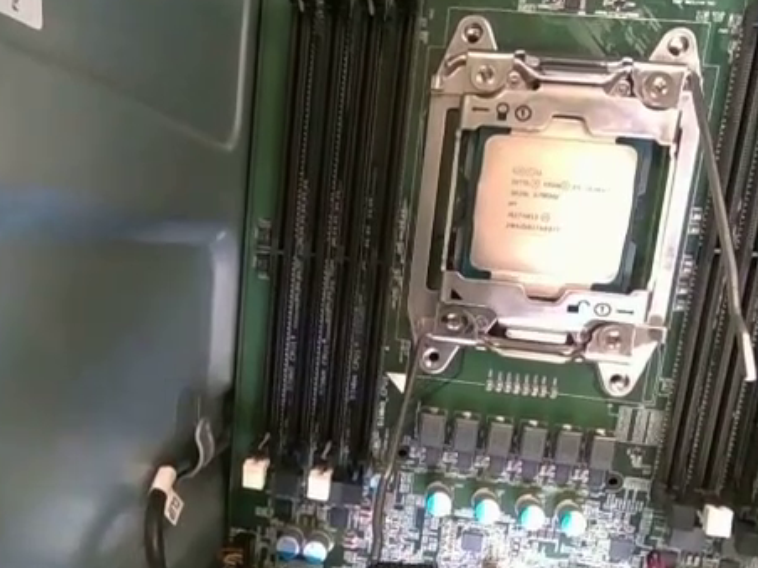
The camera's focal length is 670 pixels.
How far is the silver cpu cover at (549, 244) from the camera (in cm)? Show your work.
Physical size ≈ 8.2 cm
Edges: (536, 359), (571, 61)
Size in pixels = √((571 - 536)² + (359 - 61)²) = 300 px
Distance = focal length × physical size / size in pixels = 670 × 8.2 / 300 = 18.3 cm
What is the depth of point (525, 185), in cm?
18.4
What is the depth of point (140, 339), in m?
0.158
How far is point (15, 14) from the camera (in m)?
0.096
